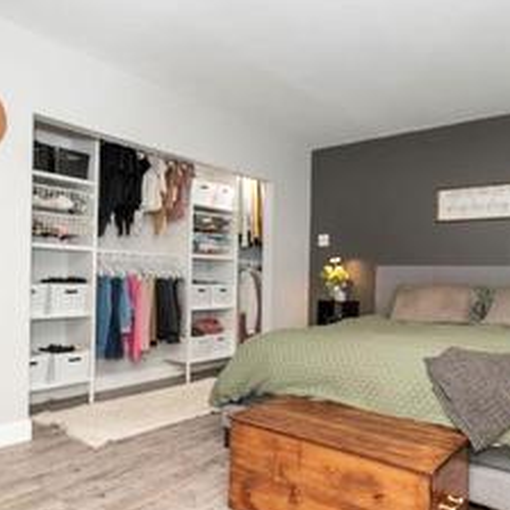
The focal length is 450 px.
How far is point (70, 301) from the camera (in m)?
3.260
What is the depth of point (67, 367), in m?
3.283
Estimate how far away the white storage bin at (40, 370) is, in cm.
314.3
